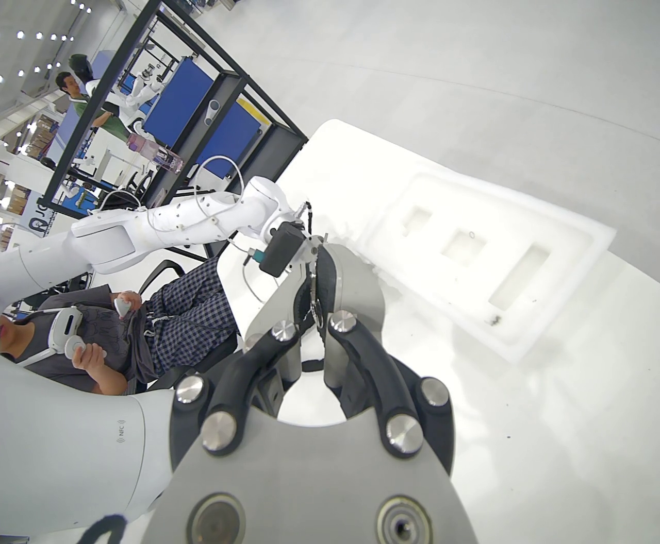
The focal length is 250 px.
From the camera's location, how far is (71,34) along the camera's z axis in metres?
3.209

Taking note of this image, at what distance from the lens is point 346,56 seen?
182.9 cm

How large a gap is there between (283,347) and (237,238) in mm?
766

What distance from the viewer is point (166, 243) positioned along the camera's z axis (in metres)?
0.475

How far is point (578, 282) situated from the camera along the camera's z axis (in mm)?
273

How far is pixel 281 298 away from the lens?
0.103 m

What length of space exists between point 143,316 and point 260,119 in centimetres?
176.0

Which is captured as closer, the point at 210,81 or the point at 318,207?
the point at 318,207

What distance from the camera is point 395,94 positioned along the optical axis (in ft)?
4.692

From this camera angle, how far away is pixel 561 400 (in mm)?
273

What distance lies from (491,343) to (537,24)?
165.6 centimetres

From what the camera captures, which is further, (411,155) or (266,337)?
(411,155)

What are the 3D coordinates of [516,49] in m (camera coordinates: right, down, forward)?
(0.934, -1.017, 1.054)

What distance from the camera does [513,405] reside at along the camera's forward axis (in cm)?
30.1

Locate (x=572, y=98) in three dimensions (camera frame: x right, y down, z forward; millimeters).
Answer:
(1000, -650, 862)

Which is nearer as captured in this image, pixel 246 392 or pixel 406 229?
pixel 246 392

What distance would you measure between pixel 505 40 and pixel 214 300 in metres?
1.818

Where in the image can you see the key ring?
(315, 309)
